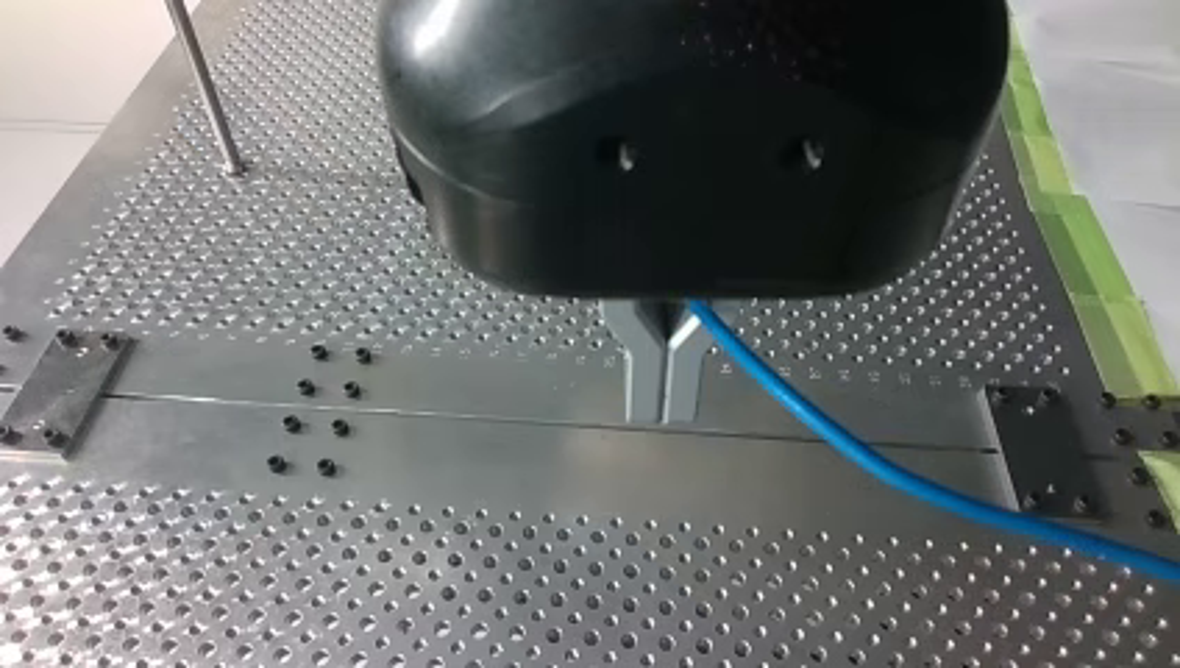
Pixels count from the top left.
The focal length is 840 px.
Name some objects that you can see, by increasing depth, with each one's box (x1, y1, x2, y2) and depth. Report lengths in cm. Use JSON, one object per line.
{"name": "black metal bracket", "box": [980, 387, 1105, 520], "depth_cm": 54.2}
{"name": "green tape", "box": [1002, 28, 1180, 398], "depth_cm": 60.2}
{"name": "metal rod", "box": [164, 0, 245, 175], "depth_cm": 66.5}

